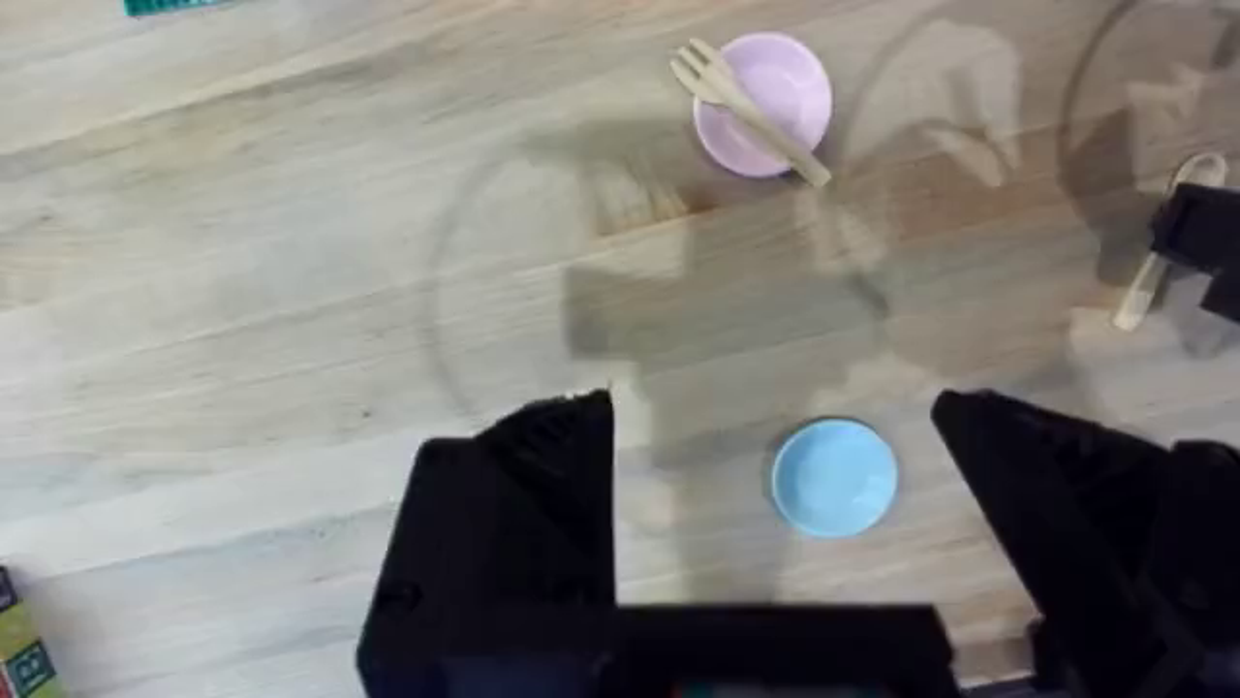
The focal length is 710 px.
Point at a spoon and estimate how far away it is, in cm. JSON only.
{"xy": [1140, 293], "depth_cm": 43.2}
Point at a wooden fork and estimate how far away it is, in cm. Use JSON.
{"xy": [752, 113], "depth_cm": 41.2}
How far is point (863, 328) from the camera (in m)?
0.442
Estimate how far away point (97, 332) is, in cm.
45.9
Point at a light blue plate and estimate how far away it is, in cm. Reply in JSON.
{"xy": [836, 475], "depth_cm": 45.6}
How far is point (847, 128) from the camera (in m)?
0.419
